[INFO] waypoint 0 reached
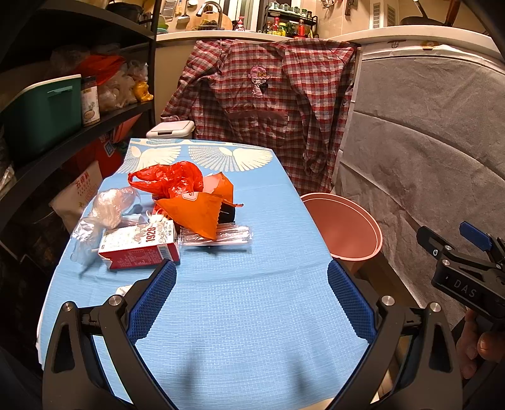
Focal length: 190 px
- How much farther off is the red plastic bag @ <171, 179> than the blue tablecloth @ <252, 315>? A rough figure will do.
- 98 millimetres.
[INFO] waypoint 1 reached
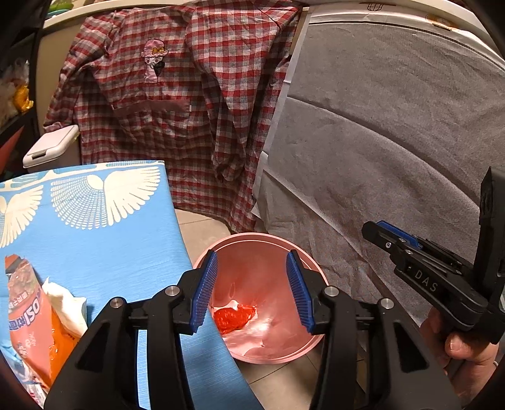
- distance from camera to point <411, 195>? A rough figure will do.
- 201 millimetres.
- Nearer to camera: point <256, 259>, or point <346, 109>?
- Point <346, 109>.
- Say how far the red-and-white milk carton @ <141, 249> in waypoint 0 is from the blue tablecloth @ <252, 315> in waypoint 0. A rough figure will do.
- 163 millimetres.
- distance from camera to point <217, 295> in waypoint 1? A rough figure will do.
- 443 millimetres.
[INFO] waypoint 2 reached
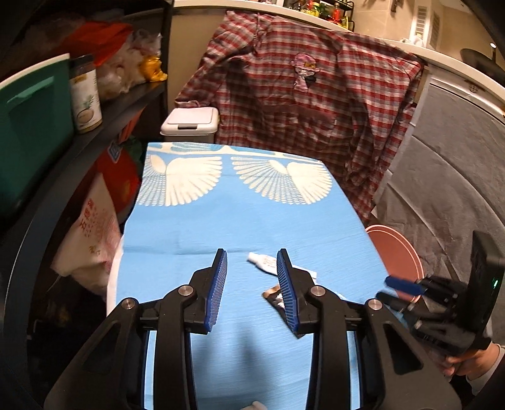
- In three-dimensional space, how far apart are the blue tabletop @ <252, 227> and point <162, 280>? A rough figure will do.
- 178 millimetres.
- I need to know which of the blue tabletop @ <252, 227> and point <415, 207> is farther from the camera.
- Point <415, 207>.
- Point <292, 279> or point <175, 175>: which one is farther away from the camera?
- Point <175, 175>.
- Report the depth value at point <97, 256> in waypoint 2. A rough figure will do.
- 294 millimetres.
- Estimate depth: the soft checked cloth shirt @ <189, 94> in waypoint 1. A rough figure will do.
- 482 millimetres.
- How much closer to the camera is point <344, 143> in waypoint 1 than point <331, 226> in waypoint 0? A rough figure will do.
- 285 millimetres.
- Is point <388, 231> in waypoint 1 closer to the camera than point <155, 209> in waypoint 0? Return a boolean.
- True
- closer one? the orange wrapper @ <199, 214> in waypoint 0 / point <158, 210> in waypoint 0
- The orange wrapper @ <199, 214> in waypoint 0.
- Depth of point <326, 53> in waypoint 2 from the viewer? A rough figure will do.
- 488 millimetres.
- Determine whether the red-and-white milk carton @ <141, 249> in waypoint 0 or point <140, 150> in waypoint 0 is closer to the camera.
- The red-and-white milk carton @ <141, 249> in waypoint 0.
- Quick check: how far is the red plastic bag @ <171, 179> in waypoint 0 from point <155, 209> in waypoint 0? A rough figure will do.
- 60 millimetres.
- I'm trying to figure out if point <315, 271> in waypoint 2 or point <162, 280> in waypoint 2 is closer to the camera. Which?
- Point <162, 280> in waypoint 2.
